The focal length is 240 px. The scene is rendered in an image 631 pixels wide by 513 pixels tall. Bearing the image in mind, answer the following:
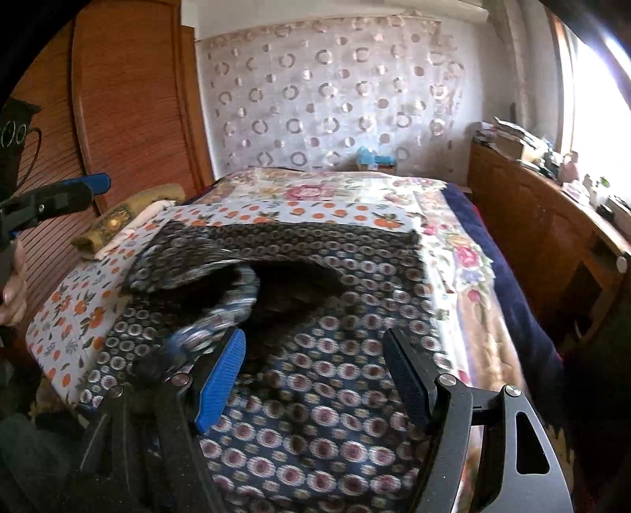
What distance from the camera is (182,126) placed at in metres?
1.05

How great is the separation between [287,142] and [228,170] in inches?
27.33

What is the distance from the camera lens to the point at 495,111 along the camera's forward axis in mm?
1426

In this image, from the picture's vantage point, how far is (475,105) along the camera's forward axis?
147.0cm

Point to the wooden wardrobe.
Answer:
[130, 99]

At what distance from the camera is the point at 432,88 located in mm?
1489

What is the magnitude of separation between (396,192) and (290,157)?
4.254 feet

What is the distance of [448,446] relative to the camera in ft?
0.15

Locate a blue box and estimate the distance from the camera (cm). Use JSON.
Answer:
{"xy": [373, 158], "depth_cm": 190.5}

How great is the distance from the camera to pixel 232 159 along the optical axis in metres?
2.20

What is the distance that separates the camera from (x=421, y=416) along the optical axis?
69 mm

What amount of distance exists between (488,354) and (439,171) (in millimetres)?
1972

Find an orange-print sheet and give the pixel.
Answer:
(79, 316)

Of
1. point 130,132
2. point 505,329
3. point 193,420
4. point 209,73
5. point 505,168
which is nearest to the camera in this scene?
point 193,420

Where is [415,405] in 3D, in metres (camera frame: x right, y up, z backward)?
(0.036, -0.048, -0.074)

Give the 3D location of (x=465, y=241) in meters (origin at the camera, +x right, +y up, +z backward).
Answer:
(0.623, 0.124, -0.885)

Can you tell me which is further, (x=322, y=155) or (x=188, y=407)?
(x=322, y=155)

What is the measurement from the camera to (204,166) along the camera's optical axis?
135.3cm

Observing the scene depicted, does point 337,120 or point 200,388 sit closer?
point 200,388

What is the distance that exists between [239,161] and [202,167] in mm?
989
